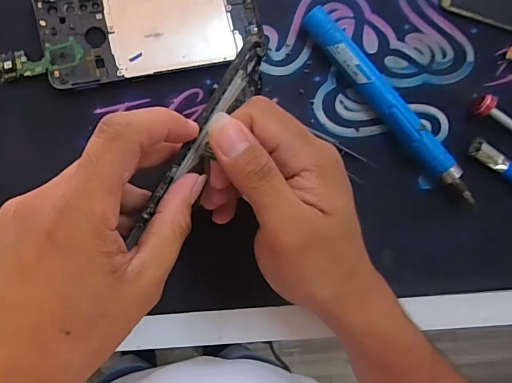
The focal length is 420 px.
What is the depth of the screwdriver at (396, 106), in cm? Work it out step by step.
Edge pixels: (309, 12), (474, 203)
True span across the line of sight ≈ 18.9 cm
Span in the image = sqrt((474 - 309)^2 + (203 - 12)^2) = 252 px
Depth = focal length * true span / span in the image = 420 * 18.9 / 252 = 31.5 cm
